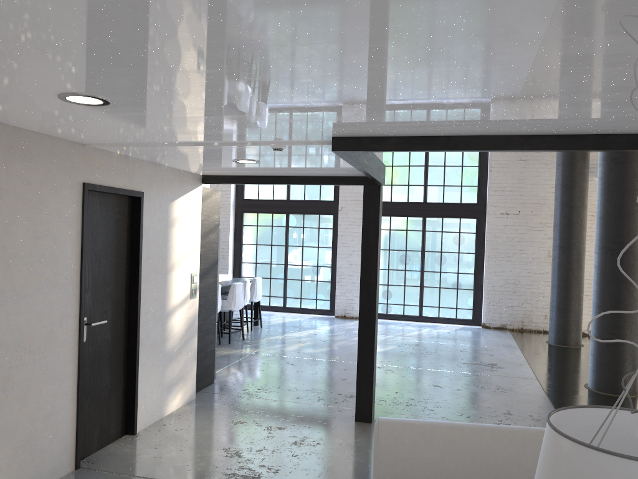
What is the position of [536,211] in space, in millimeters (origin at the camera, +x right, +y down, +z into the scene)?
(4252, -708, 10788)

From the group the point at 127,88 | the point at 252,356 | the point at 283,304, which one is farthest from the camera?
the point at 283,304

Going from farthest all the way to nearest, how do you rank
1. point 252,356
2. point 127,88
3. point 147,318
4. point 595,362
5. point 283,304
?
1. point 283,304
2. point 252,356
3. point 595,362
4. point 147,318
5. point 127,88

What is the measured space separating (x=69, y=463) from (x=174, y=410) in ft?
4.82

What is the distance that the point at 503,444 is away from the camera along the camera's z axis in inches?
105

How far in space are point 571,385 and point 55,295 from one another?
19.4 feet

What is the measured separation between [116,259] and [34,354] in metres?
1.08

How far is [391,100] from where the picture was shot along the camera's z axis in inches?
92.1

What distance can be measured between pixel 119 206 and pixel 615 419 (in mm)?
3930

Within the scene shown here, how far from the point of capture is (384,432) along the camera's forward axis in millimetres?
2736

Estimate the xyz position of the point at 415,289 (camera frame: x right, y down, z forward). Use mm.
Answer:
(2038, 868, 11698)

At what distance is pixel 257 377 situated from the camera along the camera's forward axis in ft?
21.6

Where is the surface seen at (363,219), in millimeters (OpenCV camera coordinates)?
(410, -265, 5090)

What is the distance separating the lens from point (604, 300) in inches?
254

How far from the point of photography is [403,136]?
314 cm

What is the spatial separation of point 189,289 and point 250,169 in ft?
4.53

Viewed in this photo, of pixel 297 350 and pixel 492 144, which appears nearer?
pixel 492 144

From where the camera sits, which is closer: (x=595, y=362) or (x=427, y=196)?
(x=595, y=362)

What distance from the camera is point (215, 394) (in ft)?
19.1

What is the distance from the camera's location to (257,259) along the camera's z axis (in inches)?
495

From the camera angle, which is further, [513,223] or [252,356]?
[513,223]

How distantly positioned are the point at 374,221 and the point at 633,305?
137 inches

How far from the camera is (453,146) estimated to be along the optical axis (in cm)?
307
